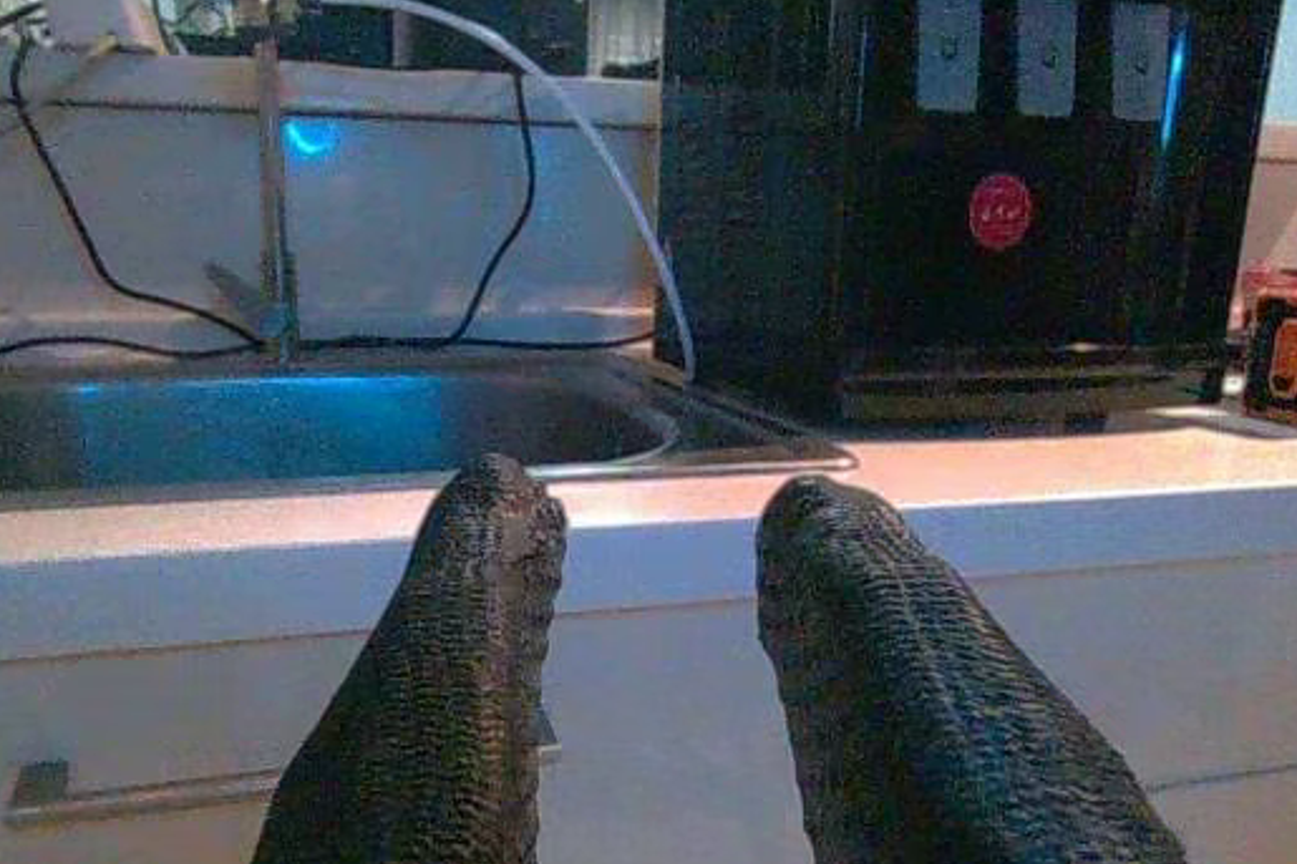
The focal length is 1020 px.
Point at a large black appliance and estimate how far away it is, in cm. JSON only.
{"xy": [968, 81], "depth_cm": 56.2}
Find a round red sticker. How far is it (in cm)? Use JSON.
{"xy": [1001, 205], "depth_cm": 59.1}
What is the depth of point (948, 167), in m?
0.57
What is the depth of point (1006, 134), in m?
0.58
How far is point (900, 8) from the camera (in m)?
0.54
